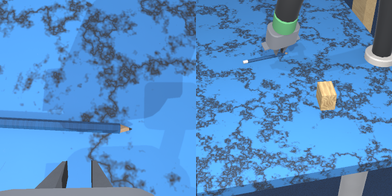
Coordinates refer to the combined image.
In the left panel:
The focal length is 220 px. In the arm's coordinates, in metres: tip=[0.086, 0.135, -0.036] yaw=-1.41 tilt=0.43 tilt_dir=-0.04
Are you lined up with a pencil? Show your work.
Pencil: at (45, 124)
Spot straight below the gripper: (78, 165)
Offset right in the image ≈ -0.025 m
Offset up in the image ≈ 0.032 m
Image right, in the arm's axes = (cos(yaw), sin(yaw)) = (cos(-1.41), sin(-1.41)) = (0.160, -0.987)
Image up, in the arm's axes = (-sin(yaw), cos(yaw)) = (0.987, 0.160)
Move = offset right · image right + offset up · image up = -0.025 · (0.160, -0.987) + 0.032 · (0.987, 0.160) = (0.028, 0.030) m
Goal = tip + move = (0.086, 0.135) + (0.028, 0.030) = (0.114, 0.165) m
Distance to move = √(0.028² + 0.030²) = 0.041 m
Lined up (within 0.02 m)? 0.041 ≥ 0.02, so no
